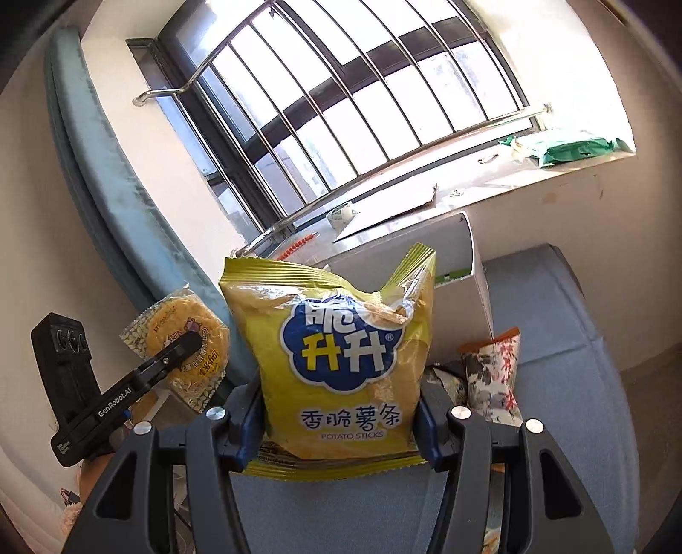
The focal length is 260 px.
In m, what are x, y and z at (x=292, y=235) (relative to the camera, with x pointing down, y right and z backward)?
(-0.287, -0.207, -1.222)

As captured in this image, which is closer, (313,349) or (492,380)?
(313,349)

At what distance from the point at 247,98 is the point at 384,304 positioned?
3.728 ft

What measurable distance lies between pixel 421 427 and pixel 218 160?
1.197 m

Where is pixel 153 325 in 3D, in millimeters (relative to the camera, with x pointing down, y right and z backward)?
(26, -152, -179)

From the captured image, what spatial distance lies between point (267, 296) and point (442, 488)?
0.801ft

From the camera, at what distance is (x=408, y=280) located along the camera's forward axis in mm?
103

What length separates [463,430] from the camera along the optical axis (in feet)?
0.211

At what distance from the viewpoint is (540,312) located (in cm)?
27.8

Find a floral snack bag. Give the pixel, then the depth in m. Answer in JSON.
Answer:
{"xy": [494, 371], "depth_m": 0.216}

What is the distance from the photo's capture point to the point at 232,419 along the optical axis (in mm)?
74

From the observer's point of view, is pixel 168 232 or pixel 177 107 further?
pixel 177 107

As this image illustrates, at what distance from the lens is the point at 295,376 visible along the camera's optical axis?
7.8 cm

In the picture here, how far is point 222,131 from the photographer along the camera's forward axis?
37.51 inches

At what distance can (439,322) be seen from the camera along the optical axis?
0.930 feet

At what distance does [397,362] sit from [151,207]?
832 mm

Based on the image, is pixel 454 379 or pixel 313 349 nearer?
pixel 313 349

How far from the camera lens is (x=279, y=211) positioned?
105.9 cm
